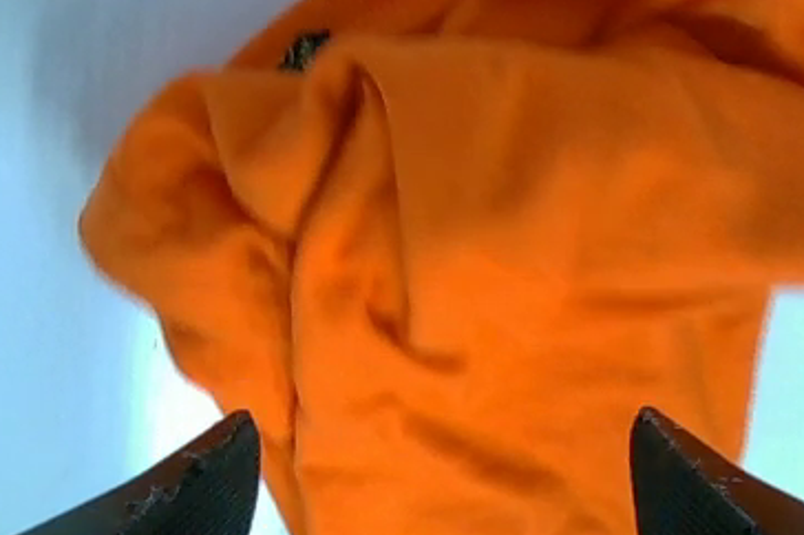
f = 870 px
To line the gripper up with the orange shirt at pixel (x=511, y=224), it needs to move 0.5 inches to the right.
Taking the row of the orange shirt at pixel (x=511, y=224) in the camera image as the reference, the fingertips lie below it.
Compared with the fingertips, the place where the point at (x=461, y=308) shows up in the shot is higher.
